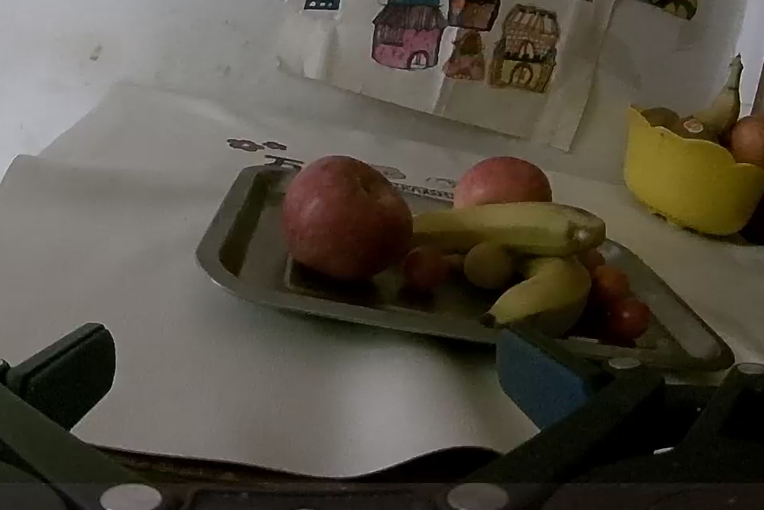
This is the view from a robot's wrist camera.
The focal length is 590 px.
Operator: Does the yellow-green banana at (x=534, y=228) lie within pixel columns 0 to width / 2?
A. no
B. yes
Robot: A.
Operator: Swinging the camera right or left: which one points it more away from the yellow-green banana?
A. right
B. left
Robot: B.
Operator: Assuming grippers parked at each side edge of the image and the closer one picks things up, will the right gripper pick up the yellow bowl at (x=692, y=181)?
A. yes
B. no
Robot: A.
